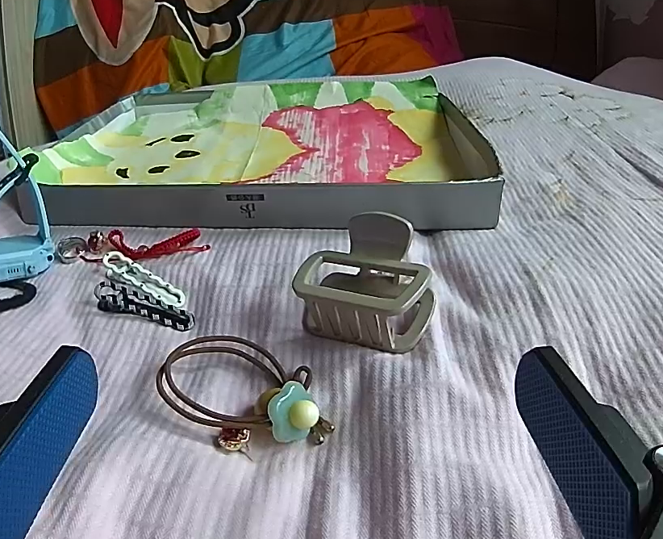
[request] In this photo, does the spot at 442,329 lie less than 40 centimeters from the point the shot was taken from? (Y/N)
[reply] Y
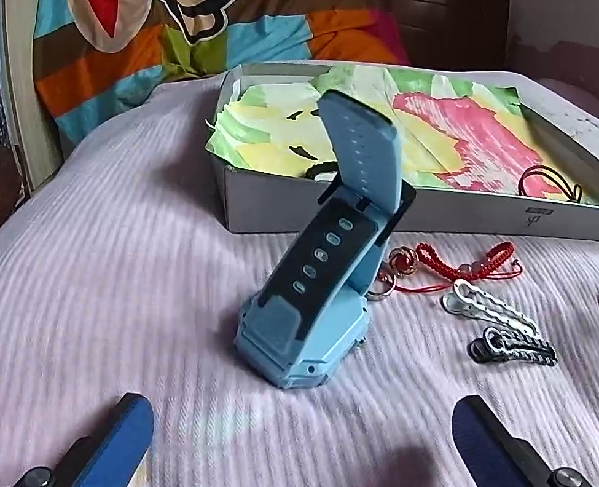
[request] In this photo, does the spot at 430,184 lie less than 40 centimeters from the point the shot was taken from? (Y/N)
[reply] Y
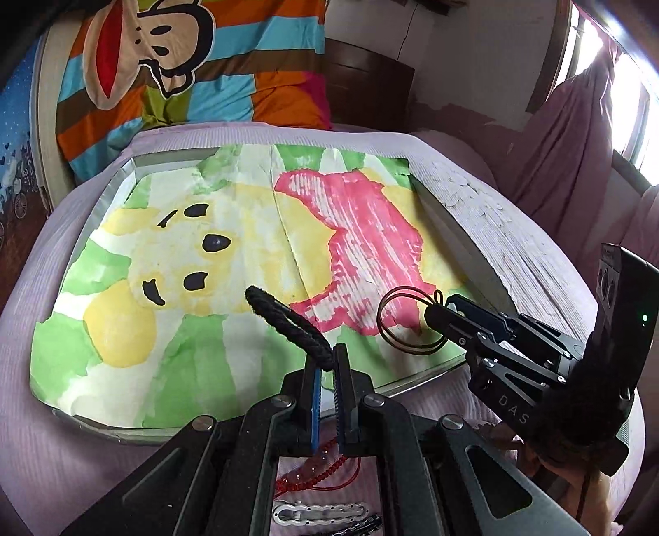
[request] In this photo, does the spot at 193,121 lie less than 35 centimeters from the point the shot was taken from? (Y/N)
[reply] N
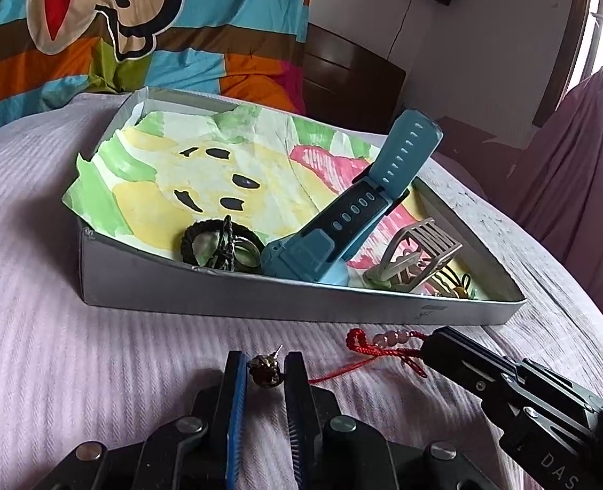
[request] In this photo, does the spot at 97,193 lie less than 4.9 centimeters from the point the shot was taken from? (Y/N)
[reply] N
